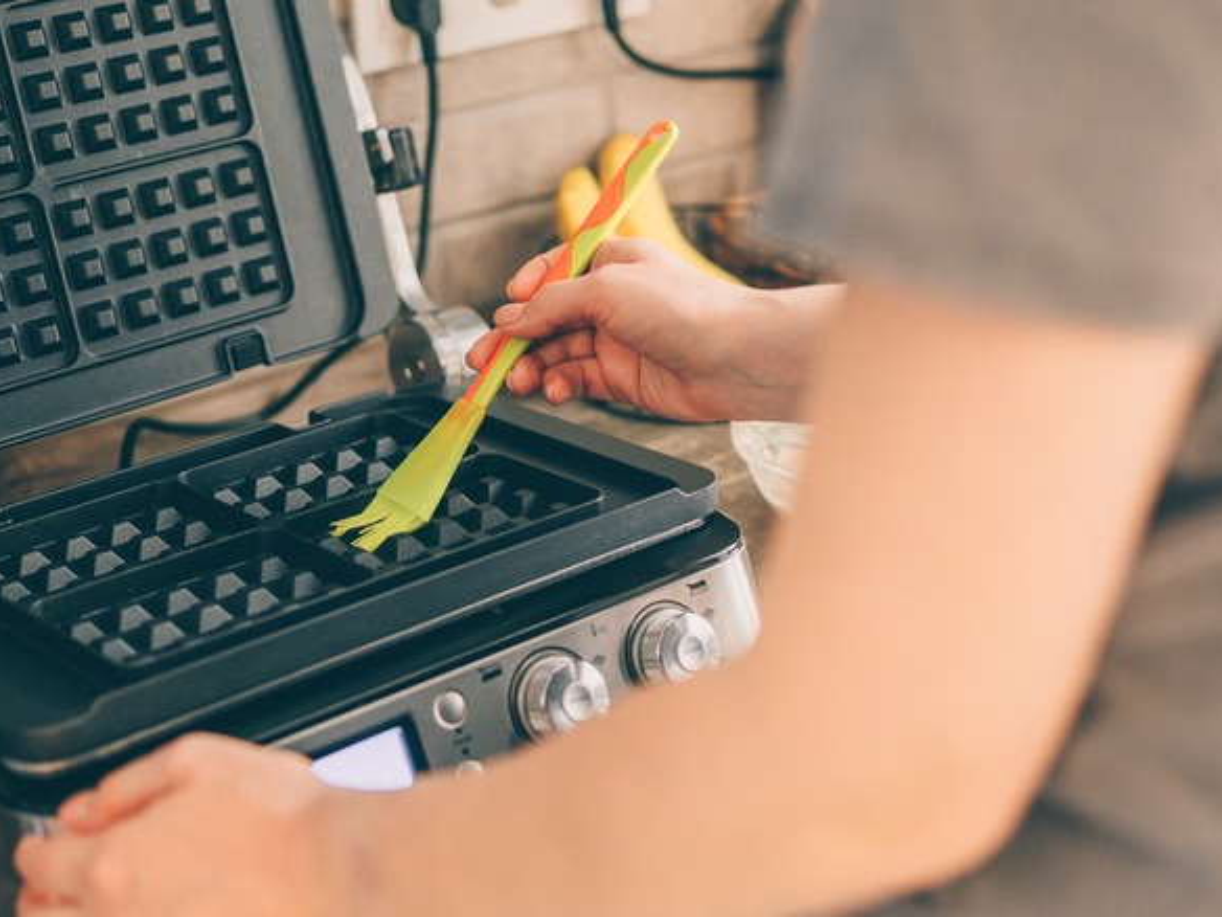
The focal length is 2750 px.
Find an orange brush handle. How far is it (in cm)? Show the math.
Pixel: (584, 245)
Edge pixels: (473, 403), (670, 122)
Size in the image = √((670 − 473)² + (403 − 122)²) = 343 px
Real size ≈ 14.1 cm
Distance = focal length × real size ÷ size in the image = 2750 × 14.1 ÷ 343 = 113.0 cm
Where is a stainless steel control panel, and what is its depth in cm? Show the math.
Pixel: (555, 673)
Edge pixels: (275, 744), (756, 597)
Size in the image = √((756 − 275)² + (744 − 597)²) = 503 px
Real size ≈ 18.0 cm
Distance = focal length × real size ÷ size in the image = 2750 × 18.0 ÷ 503 = 98.4 cm
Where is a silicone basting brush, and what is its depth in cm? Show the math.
Pixel: (473, 403)
Edge pixels: (365, 549), (670, 122)
Size in the image = √((670 − 365)² + (549 − 122)²) = 525 px
Real size ≈ 20.9 cm
Distance = focal length × real size ÷ size in the image = 2750 × 20.9 ÷ 525 = 109.5 cm
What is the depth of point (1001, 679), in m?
0.754
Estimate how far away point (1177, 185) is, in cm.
71.4
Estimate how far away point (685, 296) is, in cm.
113.8
